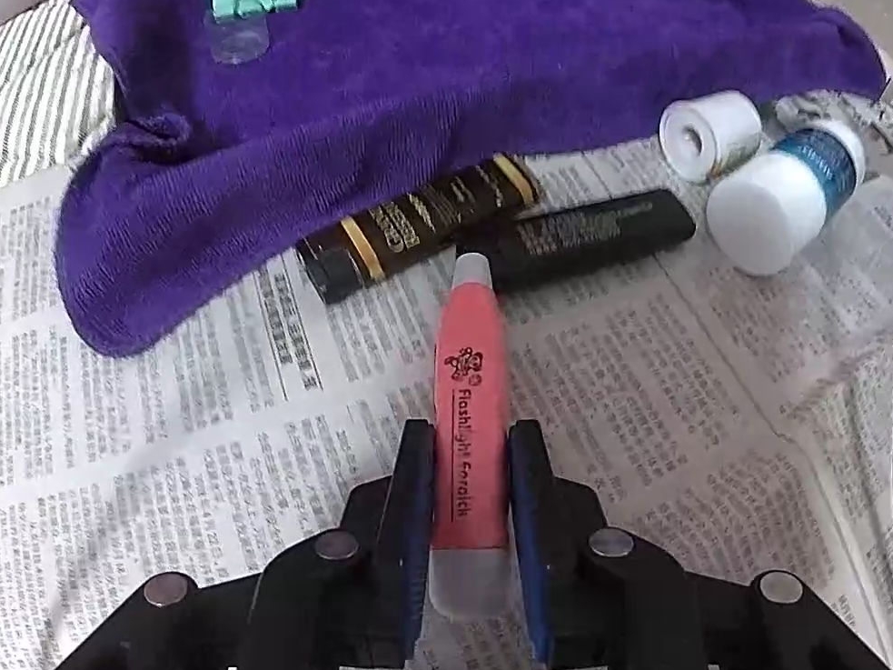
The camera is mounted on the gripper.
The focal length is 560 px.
To push the black-gold tube seen at column 424, row 224 toward the white tape roll, should I put my hand on the right or left side of the black-gold tube seen at column 424, row 224, as seen from the camera?
Answer: left
Within the frame, could more equal-width items be lined up side by side to the left of the black tube seen at column 592, row 230 than to its right?
Answer: yes
To put a marker next to the black-gold tube seen at column 424, row 224 on the side farthest from the white tape roll, should it go on the left or right of the black-gold tube seen at column 424, row 224 in the photo?
Answer: left
